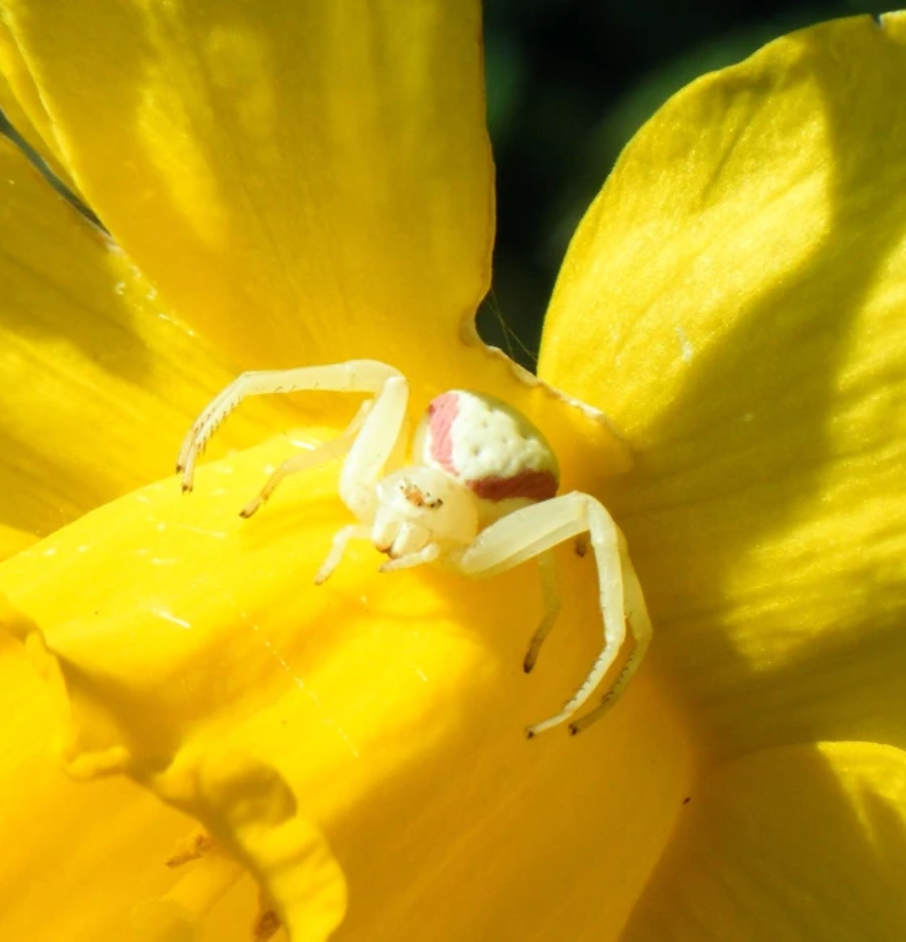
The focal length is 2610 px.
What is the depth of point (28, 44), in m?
0.09
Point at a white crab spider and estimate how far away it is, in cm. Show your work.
Position in the image: (454, 499)
Edge pixels: (246, 373), (649, 624)
Span in the image = √((649 − 246)² + (624 − 373)²) = 475 px
Physical span ≈ 1.7 cm
Distance from the camera = focal length × physical span ÷ span in the image = 2610 × 1.7 ÷ 475 = 9.3 cm
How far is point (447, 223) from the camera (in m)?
0.09
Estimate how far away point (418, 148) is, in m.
0.09
